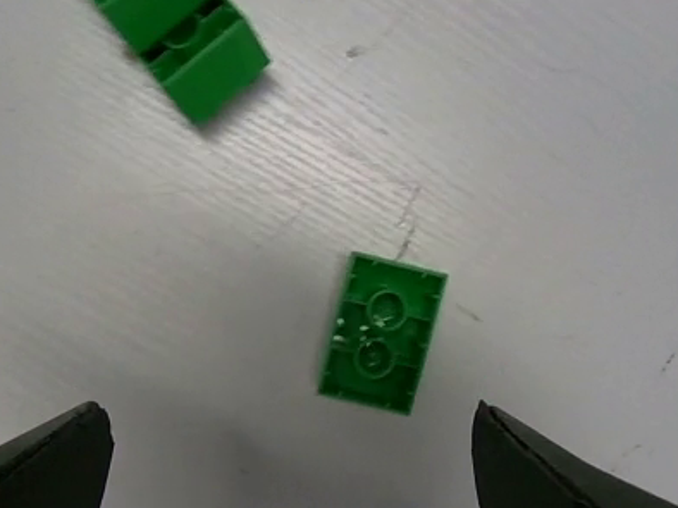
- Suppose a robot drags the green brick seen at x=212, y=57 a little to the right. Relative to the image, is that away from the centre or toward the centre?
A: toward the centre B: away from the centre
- A
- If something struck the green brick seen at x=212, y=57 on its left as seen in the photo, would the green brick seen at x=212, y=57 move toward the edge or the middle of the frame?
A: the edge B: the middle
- B
